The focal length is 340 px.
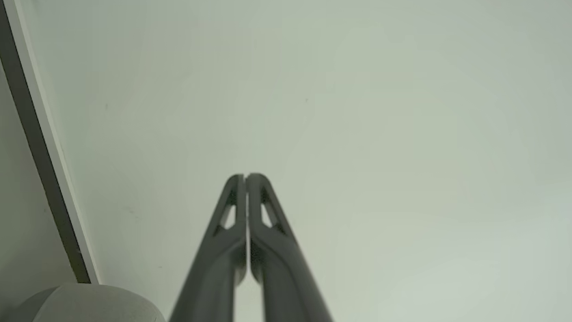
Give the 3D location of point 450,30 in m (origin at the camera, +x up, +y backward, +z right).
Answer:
(0.241, -0.650, 0.302)

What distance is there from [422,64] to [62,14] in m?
0.687

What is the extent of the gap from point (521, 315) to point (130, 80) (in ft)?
4.198

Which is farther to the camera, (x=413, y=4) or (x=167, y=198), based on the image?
(x=167, y=198)

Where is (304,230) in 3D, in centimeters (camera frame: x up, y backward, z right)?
(-17.4, -85.7, 4.5)

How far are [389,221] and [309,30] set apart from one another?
50.8 cm

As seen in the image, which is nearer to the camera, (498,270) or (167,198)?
(167,198)

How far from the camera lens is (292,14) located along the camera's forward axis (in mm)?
605

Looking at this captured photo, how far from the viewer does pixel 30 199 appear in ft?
2.228

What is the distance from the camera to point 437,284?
99.0cm

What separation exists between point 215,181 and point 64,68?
0.393 metres

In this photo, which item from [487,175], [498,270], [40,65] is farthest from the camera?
[498,270]

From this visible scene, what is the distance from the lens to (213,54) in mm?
622

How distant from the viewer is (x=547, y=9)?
2.120ft

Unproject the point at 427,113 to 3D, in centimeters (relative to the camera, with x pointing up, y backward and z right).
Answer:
(10.0, -73.0, 29.0)

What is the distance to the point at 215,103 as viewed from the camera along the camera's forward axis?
0.671m

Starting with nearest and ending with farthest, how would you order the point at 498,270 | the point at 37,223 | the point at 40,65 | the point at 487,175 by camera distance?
the point at 40,65 < the point at 37,223 < the point at 487,175 < the point at 498,270

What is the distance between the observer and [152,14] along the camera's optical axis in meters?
0.574

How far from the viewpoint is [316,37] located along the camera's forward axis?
629 millimetres

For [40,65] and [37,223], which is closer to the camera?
[40,65]

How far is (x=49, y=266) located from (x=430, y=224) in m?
0.961

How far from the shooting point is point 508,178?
2.714 feet

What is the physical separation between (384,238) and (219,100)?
1.801 feet
